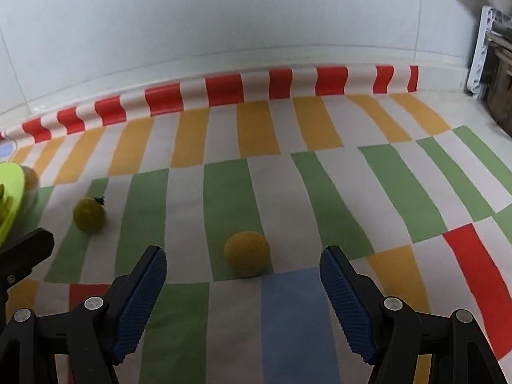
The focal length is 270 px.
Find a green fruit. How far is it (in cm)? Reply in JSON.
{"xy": [89, 213], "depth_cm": 18.2}
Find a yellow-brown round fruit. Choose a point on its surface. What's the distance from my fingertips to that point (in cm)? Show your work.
Where the fingertips would meet: pixel (245, 250), depth ≈ 12.9 cm
Yellow-brown round fruit: pixel (247, 250), depth ≈ 15.1 cm
Forward = object depth − fingertip depth = 15.1 − 12.9 = 2.2 cm
Right of the fingertips ≈ 0.2 cm
Down from the fingertips ≈ 0.6 cm
Total distance = √(forward² + right² + down²) = √(2.2² + 0.2² + 0.6²) = 2.3 cm
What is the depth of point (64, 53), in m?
0.267
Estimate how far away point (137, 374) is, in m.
0.112
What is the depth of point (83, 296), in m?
0.150
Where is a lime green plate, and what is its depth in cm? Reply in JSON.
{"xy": [12, 169], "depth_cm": 24.6}
